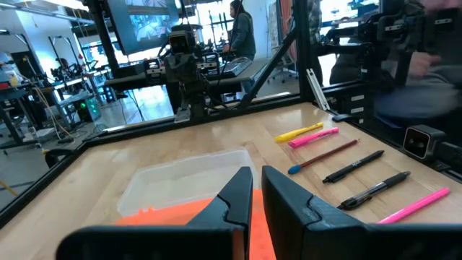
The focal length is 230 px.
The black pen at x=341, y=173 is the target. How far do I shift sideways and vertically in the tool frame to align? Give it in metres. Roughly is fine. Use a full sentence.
To center the black pen at x=341, y=173 on the tool axis, the gripper moves 0.17 m to the right and 0.14 m down.
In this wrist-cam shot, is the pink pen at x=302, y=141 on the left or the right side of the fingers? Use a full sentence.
In the photo, the pink pen at x=302, y=141 is found to the right of the gripper.
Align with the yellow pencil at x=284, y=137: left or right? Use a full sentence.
In the photo, the yellow pencil at x=284, y=137 is found to the right of the gripper.
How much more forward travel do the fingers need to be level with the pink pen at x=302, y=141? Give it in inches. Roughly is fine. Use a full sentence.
Along the gripper's pointing direction, the pink pen at x=302, y=141 lies ahead of the fingertips by 15 in.
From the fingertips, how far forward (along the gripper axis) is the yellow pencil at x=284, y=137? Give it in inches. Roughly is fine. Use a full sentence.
Along the tool axis, the yellow pencil at x=284, y=137 sits beyond the tool tip by 16 in.
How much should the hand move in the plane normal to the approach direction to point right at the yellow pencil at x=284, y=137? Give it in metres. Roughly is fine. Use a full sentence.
Aligning the claw with the yellow pencil at x=284, y=137 in the gripper's own frame takes 0.11 m to the right and 0.14 m down.
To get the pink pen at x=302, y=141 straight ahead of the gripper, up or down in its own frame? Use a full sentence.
In gripper coordinates, the vertical direction toward the pink pen at x=302, y=141 is down.
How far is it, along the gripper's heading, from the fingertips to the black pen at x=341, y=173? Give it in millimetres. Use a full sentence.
Depth-wise, along the approach, the black pen at x=341, y=173 lies in front of the fingers by 239 mm.
